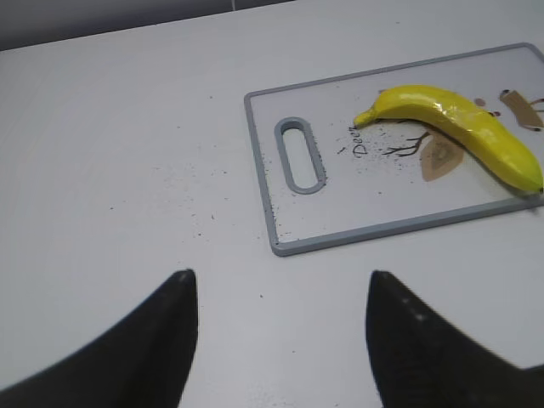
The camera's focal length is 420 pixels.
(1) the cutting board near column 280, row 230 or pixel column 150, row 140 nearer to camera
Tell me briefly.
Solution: That would be the cutting board near column 280, row 230.
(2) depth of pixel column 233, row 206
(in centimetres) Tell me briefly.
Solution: 41.4 centimetres.
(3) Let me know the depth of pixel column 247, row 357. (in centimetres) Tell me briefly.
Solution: 32.3 centimetres.
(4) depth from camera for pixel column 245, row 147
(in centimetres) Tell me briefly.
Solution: Roughly 46.1 centimetres from the viewpoint.
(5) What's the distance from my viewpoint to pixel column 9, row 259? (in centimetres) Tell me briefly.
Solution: Pixel column 9, row 259 sits about 39.6 centimetres away.
